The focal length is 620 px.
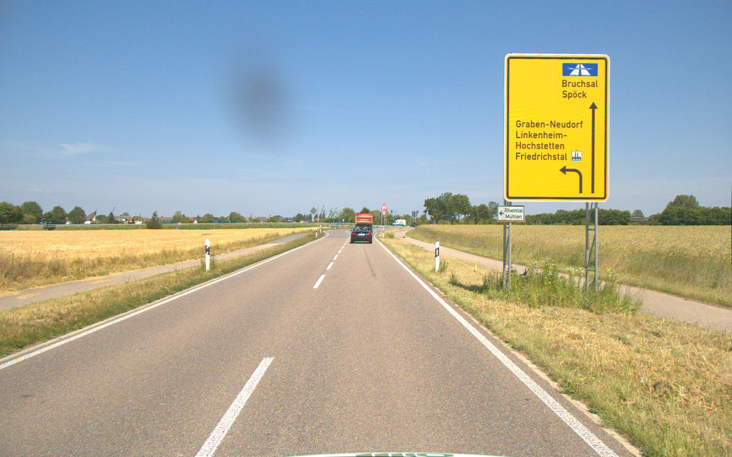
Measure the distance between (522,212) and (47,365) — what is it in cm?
956

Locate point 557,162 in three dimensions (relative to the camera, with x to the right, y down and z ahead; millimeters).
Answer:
(3999, -1280, 13241)

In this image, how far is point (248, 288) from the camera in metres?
15.2

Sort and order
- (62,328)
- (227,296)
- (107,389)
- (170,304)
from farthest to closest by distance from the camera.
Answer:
(227,296) → (170,304) → (62,328) → (107,389)

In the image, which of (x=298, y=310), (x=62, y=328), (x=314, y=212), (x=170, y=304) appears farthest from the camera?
(x=314, y=212)

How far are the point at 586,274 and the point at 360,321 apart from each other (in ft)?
51.0

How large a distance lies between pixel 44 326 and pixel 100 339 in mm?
1236

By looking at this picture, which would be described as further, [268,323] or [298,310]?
[298,310]

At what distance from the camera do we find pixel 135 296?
12.7 meters

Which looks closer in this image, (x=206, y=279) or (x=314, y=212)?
(x=206, y=279)

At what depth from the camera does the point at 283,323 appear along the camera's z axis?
9.65 metres

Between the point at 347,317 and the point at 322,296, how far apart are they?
3.03 metres

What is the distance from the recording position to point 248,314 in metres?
10.7

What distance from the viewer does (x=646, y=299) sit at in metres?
15.5

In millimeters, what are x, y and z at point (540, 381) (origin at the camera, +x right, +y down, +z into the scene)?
(1685, 1492, 6152)

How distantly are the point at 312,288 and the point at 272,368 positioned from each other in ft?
27.6

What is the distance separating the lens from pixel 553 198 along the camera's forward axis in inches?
521

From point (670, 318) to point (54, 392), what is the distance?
10.2m

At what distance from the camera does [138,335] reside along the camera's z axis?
28.5ft

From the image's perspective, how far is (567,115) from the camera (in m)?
13.2

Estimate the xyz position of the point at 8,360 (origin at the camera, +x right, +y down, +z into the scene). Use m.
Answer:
(-4.26, 1.52, 7.23)

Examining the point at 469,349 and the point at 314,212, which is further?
the point at 314,212

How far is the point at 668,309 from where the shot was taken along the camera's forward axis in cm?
1364
